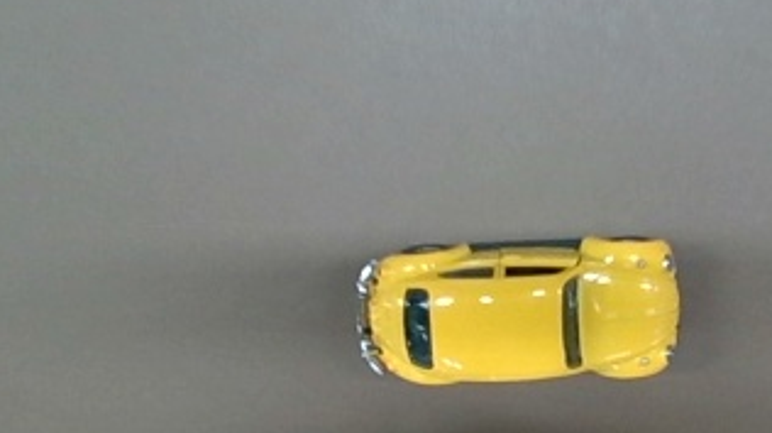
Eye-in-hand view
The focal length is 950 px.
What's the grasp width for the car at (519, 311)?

4.4 centimetres.

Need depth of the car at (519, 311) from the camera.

29.6 centimetres.

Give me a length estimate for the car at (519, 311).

10.6 centimetres.

